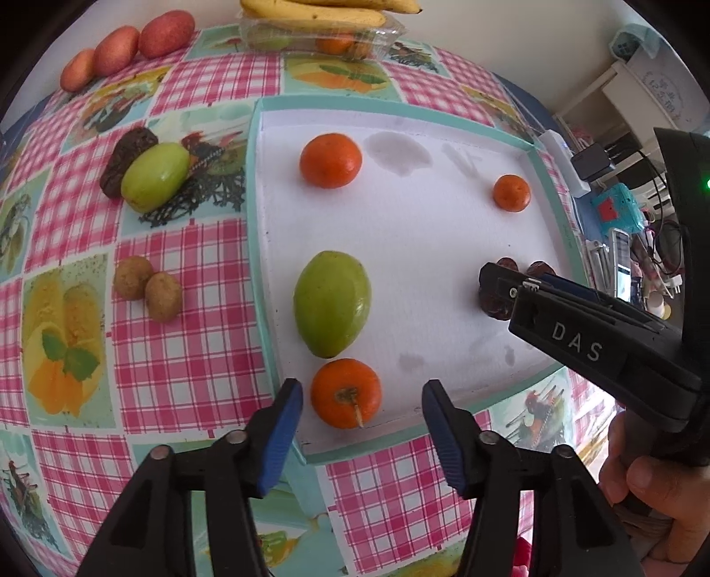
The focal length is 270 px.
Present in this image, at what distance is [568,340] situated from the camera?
0.07 metres

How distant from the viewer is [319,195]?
166 mm

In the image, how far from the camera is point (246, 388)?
137 millimetres

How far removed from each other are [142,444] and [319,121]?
0.26 m

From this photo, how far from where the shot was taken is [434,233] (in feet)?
0.61

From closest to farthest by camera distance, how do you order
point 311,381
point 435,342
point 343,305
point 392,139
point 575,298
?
point 575,298 → point 343,305 → point 311,381 → point 435,342 → point 392,139

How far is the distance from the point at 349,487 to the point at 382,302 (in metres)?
0.12

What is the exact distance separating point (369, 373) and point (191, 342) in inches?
3.97

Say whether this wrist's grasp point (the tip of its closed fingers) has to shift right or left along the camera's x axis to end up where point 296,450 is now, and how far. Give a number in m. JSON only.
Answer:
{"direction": "left", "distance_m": 0.029}

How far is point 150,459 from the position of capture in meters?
0.06

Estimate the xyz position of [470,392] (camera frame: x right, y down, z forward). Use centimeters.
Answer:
(7.8, 5.6, 17.5)

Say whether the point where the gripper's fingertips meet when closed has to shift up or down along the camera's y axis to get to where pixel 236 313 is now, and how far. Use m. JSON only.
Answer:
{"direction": "up", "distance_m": 0.034}

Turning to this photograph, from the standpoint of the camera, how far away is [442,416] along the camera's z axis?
0.287 ft

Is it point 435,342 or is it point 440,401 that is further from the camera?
point 435,342

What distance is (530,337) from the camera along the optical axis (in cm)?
8.9

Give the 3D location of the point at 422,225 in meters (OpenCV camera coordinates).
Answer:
(0.045, -0.062, 0.185)

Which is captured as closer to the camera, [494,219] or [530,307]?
[530,307]

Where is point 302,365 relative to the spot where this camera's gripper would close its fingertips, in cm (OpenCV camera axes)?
(-3.1, -0.6, 1.6)

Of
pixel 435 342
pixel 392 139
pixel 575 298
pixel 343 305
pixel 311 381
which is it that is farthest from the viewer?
pixel 392 139

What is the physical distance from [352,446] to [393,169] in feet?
0.62

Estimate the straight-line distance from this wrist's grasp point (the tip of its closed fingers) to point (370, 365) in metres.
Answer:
0.03

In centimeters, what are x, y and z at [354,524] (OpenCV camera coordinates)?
(-0.3, 13.2, 13.2)

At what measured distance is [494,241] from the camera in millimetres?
205

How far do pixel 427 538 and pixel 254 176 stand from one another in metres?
0.26

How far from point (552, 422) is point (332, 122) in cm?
32.2

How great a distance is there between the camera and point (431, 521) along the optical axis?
144mm

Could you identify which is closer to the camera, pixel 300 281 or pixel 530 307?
pixel 530 307
